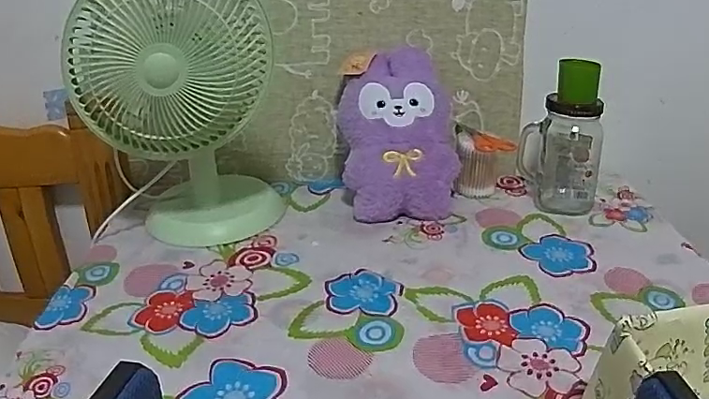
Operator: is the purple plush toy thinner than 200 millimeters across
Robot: yes
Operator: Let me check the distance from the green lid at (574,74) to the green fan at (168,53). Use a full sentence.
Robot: Taking depth into account, the green lid at (574,74) and the green fan at (168,53) are 452 millimeters apart.
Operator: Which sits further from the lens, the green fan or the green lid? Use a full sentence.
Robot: For the green lid versus the green fan, the deeper object is the green lid.
